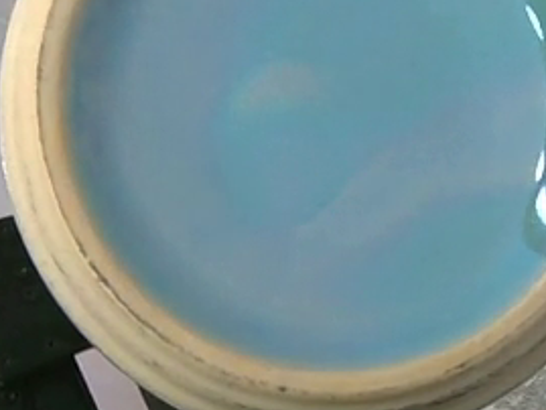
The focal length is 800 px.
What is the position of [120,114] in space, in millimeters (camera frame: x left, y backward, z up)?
(17, -96, 10)

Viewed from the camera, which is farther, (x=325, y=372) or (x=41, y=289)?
(x=41, y=289)

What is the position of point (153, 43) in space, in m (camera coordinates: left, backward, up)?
(0.014, -0.097, 0.018)

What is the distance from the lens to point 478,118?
3.76 inches

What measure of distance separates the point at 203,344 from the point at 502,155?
0.136 feet

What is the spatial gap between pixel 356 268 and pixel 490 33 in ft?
0.107

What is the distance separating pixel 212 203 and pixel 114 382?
25.36 inches

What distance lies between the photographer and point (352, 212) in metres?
0.094

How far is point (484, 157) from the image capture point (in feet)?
0.311

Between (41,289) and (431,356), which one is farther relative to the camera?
(41,289)

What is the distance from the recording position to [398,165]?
0.095 m

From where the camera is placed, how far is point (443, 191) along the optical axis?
9.4cm

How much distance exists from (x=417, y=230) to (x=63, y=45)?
1.80 inches

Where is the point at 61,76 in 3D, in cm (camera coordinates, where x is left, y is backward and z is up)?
(2.4, -9.6, 1.4)

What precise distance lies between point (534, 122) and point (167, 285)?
0.047 meters

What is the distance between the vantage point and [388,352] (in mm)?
91

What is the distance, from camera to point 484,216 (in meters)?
0.094

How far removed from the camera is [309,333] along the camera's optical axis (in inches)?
3.61

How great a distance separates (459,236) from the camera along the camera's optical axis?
0.306 ft
